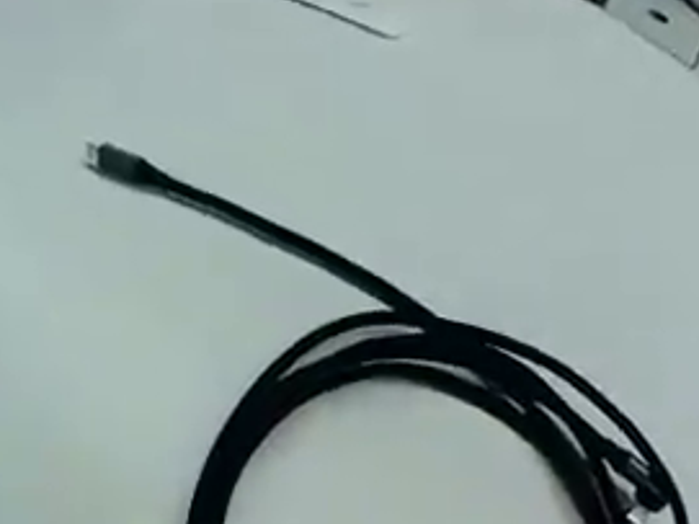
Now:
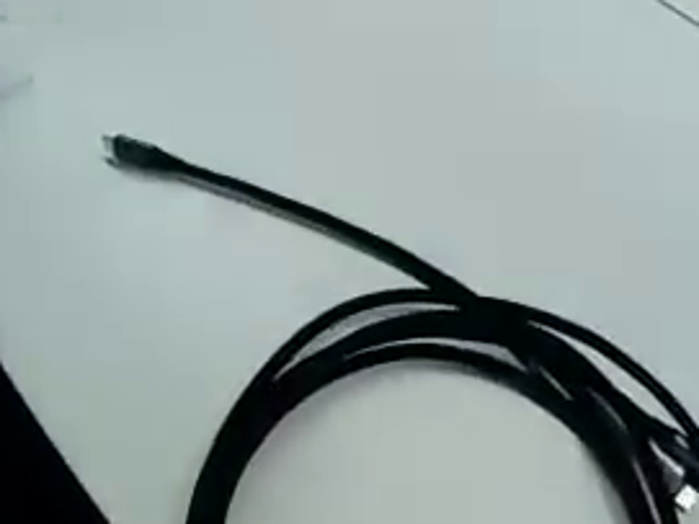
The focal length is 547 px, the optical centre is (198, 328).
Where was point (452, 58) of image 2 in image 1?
out of view
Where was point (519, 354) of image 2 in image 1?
moved
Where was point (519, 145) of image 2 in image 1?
out of view
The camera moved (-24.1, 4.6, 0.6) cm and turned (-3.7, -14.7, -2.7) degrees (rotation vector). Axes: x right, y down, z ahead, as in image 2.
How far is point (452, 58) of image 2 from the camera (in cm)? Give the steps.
In image 1: out of view, so can't triangulate
Depth ≈ 23.5 cm
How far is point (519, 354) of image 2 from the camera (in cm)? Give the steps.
In image 1: it moved, so can't triangulate
Depth ≈ 14.6 cm
